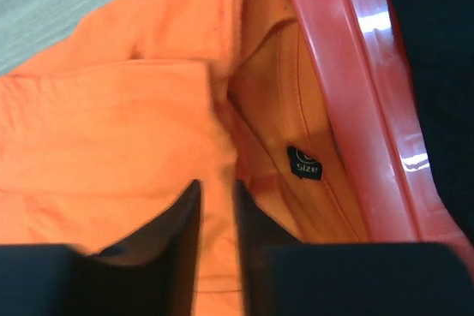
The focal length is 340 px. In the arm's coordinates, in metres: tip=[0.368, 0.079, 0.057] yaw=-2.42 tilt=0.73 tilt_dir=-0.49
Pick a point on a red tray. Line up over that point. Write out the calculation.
Red tray: at (339, 38)
Where the gripper would land: (226, 178)
Offset right in the image ≈ 0.049 m
Offset up in the image ≈ 0.058 m
Image right, in the arm's axes = (cos(yaw), sin(yaw)) = (cos(-2.42), sin(-2.42)) = (-0.751, -0.661)
Image up, in the arm's axes = (-sin(yaw), cos(yaw)) = (0.661, -0.751)
Move = offset right · image right + offset up · image up = 0.049 · (-0.751, -0.661) + 0.058 · (0.661, -0.751) = (0.002, -0.076) m
Goal = tip + move = (0.368, 0.079) + (0.002, -0.076) = (0.370, 0.003) m
Distance to move = √(0.002² + (-0.076)²) = 0.076 m
Already lined up (within 0.02 m)? 0.076 ≥ 0.02, so no
